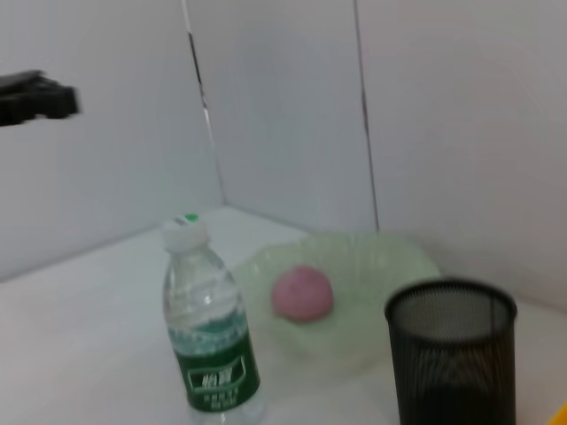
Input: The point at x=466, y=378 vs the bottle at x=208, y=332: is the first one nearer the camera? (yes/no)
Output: yes
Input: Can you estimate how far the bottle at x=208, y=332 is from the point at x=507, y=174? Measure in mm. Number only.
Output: 307
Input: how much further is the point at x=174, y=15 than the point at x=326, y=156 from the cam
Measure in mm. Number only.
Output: 165
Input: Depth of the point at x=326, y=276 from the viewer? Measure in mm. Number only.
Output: 617
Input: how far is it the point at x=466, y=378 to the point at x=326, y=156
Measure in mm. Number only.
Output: 416
